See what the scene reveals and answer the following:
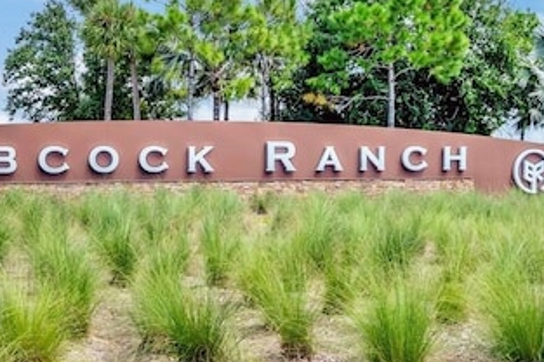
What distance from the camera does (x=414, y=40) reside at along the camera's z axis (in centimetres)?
2258

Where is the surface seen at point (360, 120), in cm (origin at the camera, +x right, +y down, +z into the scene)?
(321, -220, 2644)

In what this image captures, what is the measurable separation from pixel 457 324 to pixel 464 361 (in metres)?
0.66

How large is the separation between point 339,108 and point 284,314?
898 inches

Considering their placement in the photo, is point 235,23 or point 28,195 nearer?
point 28,195

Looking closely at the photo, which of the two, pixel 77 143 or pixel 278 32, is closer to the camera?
pixel 77 143

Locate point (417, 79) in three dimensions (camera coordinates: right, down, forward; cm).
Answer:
(536, -377, 2680)

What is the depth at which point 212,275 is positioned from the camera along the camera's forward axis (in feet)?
19.7

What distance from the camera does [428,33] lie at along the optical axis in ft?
74.0

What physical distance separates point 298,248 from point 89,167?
9.58 metres

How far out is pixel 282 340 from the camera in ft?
14.5

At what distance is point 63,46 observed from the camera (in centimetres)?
3698

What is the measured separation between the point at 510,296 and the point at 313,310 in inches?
48.8

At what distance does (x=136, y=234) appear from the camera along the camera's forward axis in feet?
22.8

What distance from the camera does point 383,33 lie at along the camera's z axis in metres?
22.9

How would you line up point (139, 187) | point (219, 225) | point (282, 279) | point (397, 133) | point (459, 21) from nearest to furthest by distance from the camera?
point (282, 279) → point (219, 225) → point (139, 187) → point (397, 133) → point (459, 21)

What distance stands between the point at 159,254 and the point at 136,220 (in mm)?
2456

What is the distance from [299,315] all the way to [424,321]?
84 centimetres

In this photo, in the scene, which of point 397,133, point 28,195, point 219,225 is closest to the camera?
point 219,225

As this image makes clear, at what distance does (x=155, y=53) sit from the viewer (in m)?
27.5

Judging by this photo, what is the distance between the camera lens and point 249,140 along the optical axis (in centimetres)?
1615

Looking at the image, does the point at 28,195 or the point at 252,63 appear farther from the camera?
the point at 252,63

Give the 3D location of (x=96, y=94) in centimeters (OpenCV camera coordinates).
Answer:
(-887, -435, 3565)
